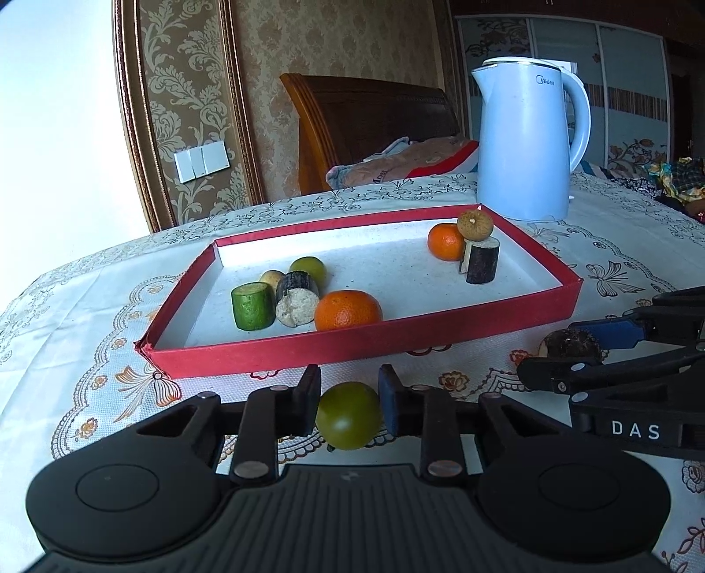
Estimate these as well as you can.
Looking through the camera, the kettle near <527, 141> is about fourteen inches away.
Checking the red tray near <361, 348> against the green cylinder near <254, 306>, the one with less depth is the red tray.
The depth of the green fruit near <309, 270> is eleven inches.
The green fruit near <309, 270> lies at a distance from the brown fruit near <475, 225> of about six inches.
